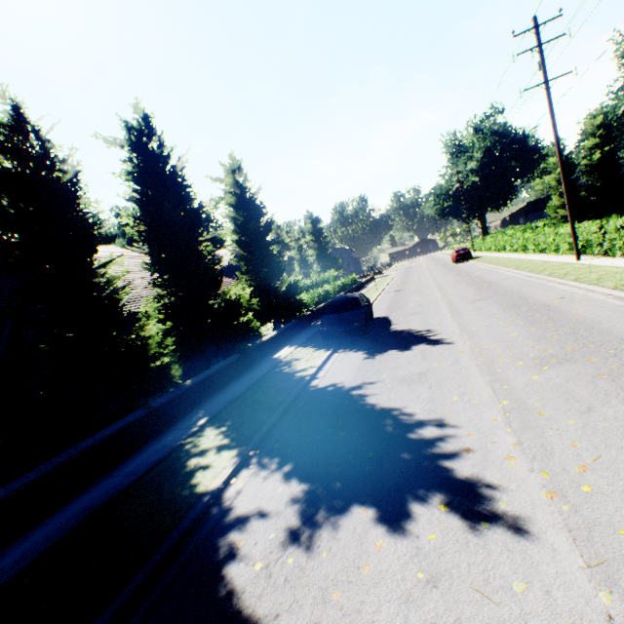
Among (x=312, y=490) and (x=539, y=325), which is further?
(x=539, y=325)

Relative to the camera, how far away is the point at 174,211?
1147 centimetres

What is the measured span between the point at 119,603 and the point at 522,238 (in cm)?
3140

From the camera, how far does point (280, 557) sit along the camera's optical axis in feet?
11.4

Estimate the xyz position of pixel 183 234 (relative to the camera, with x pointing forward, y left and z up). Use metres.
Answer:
(11.88, 4.88, 2.95)

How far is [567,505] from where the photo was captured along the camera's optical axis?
3139 millimetres

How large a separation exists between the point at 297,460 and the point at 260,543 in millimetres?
1593

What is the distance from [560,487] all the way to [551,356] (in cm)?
400

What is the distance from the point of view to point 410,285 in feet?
90.0

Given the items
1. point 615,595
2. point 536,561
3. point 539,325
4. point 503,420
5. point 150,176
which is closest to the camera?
point 615,595

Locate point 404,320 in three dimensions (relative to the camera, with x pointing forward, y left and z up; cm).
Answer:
(1390, -410, -37)

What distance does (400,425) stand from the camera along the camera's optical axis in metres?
5.45

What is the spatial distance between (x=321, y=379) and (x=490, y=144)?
64171 millimetres

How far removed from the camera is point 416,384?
6.91 meters

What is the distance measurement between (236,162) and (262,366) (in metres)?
12.3

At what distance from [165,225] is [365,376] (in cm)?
916

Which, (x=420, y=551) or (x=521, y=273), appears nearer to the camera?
(x=420, y=551)

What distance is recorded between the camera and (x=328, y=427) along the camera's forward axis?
6109 millimetres

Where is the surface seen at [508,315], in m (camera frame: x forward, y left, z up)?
(10.24, -6.45, -0.11)

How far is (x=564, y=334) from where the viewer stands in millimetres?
7422

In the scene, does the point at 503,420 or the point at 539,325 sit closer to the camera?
the point at 503,420

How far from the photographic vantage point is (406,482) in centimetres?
407

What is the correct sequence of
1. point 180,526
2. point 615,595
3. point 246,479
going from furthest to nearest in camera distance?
point 246,479 → point 180,526 → point 615,595
